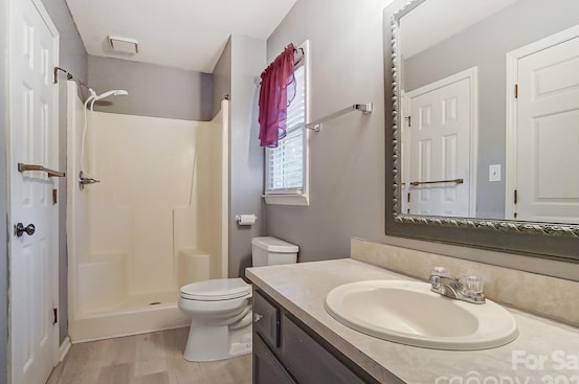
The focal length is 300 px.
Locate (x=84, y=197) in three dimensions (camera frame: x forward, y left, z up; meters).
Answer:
(2.53, 1.73, -0.04)

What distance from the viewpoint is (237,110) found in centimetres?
244

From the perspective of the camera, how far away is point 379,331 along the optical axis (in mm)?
620

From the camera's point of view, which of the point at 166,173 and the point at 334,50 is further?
the point at 166,173

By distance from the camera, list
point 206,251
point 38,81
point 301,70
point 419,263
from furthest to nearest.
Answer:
point 206,251 → point 301,70 → point 38,81 → point 419,263

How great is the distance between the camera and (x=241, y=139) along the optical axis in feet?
8.08

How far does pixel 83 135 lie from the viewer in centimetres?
238

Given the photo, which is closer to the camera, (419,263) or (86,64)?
(419,263)

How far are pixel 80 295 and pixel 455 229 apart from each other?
8.41ft

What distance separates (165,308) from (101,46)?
7.57 feet

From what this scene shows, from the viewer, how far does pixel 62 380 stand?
67.2 inches

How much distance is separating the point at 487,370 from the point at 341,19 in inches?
61.5

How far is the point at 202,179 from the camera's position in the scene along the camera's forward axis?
123 inches

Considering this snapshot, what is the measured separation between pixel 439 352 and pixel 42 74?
6.95 feet

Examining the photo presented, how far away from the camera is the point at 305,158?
6.12 ft

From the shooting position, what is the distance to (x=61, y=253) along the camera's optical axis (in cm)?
195

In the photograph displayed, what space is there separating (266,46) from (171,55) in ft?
3.18

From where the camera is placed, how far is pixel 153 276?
292 cm

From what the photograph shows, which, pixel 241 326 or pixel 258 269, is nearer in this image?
pixel 258 269

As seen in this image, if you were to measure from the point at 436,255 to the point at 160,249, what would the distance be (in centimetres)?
264

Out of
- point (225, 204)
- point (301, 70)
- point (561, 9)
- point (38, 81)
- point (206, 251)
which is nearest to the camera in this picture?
point (561, 9)

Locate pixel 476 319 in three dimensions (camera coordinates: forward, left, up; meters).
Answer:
(0.70, -0.43, -0.29)

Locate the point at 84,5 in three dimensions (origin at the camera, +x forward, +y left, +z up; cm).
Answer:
(206, 141, 128)
